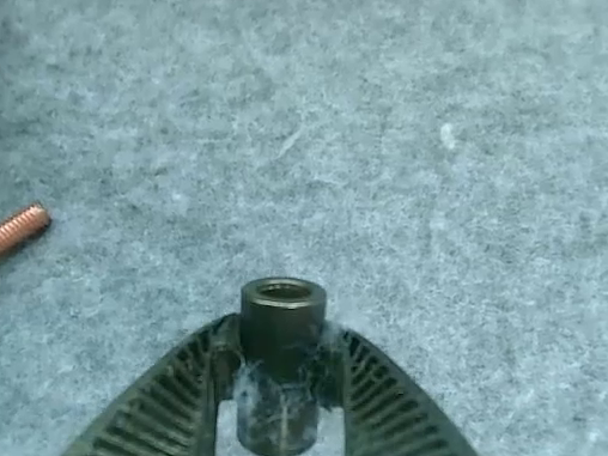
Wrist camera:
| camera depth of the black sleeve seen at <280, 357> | 0.110 meters. |
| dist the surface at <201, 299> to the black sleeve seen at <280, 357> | 0.075 meters. |
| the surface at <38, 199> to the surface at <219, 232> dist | 0.065 meters. |
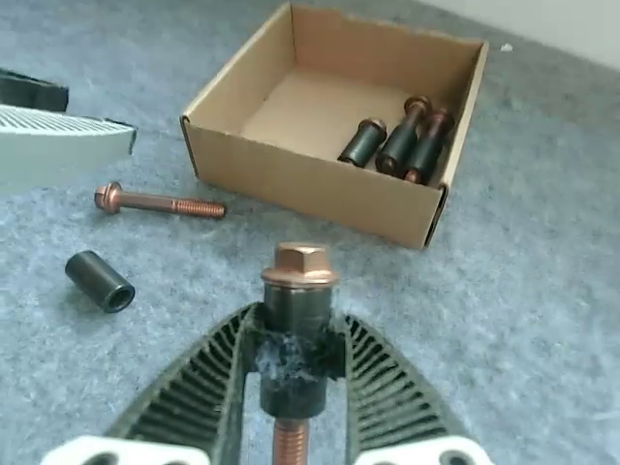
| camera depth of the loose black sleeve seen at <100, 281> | 0.219 meters. |
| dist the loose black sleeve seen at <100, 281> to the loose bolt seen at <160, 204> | 0.060 meters. |
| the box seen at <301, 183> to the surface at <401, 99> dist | 0.141 meters. |
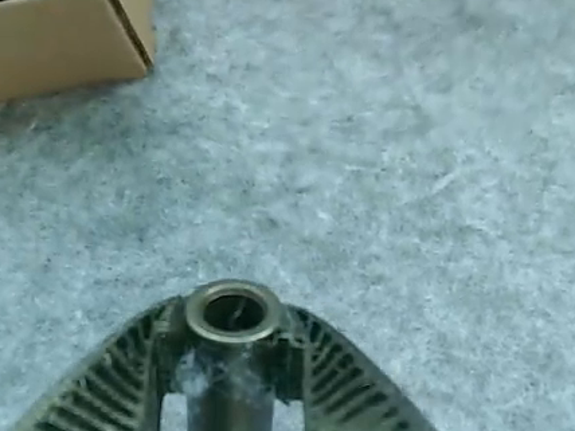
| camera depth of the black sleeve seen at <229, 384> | 0.109 meters. |
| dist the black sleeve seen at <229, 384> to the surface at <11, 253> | 0.133 meters. |
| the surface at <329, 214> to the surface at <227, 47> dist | 0.078 meters. |
